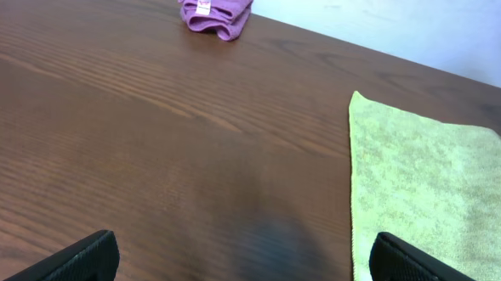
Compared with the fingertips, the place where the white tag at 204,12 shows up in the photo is higher.
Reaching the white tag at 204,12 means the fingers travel 6 centimetres left, 7 centimetres up and 41 centimetres forward.
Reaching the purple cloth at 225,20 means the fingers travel 2 centimetres left, 6 centimetres up and 40 centimetres forward.
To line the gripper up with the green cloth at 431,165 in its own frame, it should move 24 centimetres right and 10 centimetres down.
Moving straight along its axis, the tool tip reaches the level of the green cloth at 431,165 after 23 centimetres.
